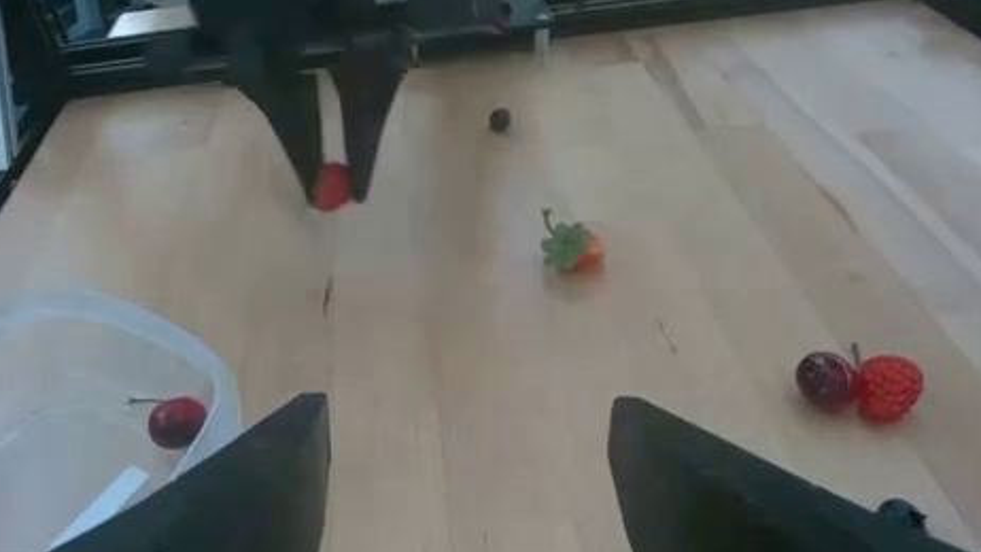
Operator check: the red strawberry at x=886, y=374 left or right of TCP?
Right.

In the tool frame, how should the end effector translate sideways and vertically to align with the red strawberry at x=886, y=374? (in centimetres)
Right 18.3 centimetres, down 5.9 centimetres.

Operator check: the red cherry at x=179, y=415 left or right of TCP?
Left.

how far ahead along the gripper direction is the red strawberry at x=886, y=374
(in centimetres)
16.1 centimetres.

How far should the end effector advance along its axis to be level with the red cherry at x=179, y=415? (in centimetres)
17.2 centimetres.

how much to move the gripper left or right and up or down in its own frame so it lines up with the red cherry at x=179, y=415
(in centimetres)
Left 11.0 centimetres, down 8.3 centimetres.

